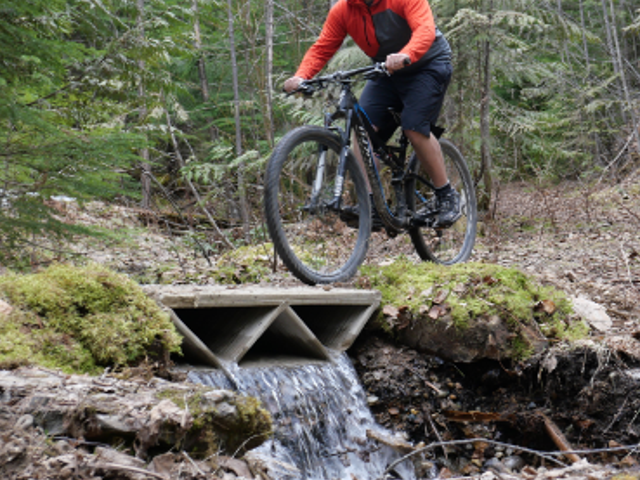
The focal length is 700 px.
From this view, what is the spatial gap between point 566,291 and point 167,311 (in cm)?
365

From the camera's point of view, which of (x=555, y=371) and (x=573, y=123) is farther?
(x=573, y=123)

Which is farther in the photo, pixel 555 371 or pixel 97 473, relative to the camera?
pixel 555 371

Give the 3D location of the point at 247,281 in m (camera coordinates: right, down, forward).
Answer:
(-0.66, 0.38, 6.50)

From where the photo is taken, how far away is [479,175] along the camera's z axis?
1022 centimetres

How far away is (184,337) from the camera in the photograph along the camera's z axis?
4237 millimetres

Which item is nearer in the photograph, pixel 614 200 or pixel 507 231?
pixel 507 231

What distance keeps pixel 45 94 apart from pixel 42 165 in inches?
30.7

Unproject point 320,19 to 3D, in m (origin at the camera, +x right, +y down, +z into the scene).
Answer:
(0.02, -5.32, 16.92)

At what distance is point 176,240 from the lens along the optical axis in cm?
944

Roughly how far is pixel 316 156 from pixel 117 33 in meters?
3.83

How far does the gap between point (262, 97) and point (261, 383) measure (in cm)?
626

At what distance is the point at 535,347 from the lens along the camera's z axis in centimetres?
489

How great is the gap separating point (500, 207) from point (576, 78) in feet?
23.9

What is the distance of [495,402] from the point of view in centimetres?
499

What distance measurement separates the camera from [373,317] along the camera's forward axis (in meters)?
5.40

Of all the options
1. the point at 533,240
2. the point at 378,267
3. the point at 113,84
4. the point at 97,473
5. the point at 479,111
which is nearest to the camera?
the point at 97,473

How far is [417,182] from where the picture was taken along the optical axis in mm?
5970

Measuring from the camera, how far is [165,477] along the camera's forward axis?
91.1 inches

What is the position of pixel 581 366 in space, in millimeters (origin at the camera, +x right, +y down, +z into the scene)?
(1789, 865, 4681)

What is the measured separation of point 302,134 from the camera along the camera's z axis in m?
4.73

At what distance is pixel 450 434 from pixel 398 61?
261cm

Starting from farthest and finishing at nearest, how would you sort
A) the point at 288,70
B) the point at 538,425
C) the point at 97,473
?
the point at 288,70 > the point at 538,425 > the point at 97,473
